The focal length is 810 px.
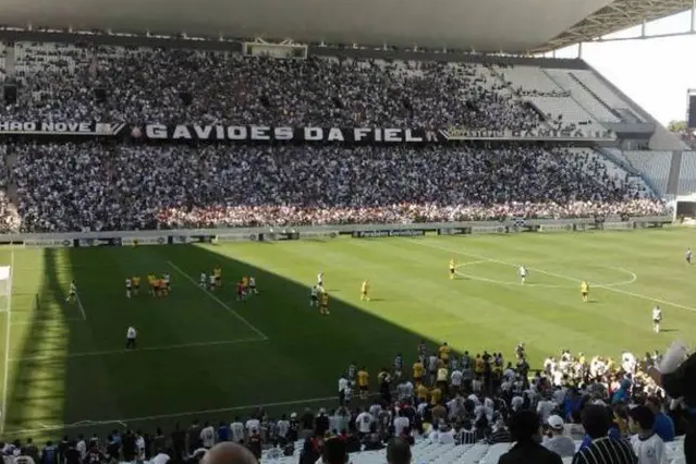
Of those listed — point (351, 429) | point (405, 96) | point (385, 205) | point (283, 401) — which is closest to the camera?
point (351, 429)

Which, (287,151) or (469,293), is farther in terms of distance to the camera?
(287,151)

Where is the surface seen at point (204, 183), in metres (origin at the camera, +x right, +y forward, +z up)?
(-11.06, 61.81, 3.73)

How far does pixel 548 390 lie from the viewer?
20.4 metres

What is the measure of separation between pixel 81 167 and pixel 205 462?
198 feet

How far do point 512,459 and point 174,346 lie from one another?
22811 mm

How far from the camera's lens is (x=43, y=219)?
53.4m

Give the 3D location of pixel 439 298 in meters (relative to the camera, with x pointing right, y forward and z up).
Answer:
(4.03, 35.64, -2.95)

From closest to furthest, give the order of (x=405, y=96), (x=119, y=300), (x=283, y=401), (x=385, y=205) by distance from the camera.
1. (x=283, y=401)
2. (x=119, y=300)
3. (x=385, y=205)
4. (x=405, y=96)

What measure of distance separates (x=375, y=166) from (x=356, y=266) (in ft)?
84.3

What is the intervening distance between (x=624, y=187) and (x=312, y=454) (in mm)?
65950

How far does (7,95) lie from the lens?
207 feet

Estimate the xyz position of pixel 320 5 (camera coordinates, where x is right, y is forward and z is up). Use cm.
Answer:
(-228, 6731, 1888)

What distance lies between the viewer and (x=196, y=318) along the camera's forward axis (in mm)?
31685

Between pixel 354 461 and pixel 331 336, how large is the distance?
15847 millimetres

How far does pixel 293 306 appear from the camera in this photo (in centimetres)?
3374

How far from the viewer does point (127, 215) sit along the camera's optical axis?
5599 centimetres

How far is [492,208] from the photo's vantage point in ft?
217

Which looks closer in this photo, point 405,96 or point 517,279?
point 517,279

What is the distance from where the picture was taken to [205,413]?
21220mm

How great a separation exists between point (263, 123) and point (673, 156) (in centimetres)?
4103

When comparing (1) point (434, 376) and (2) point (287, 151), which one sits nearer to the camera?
(1) point (434, 376)

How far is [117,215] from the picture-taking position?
183 ft
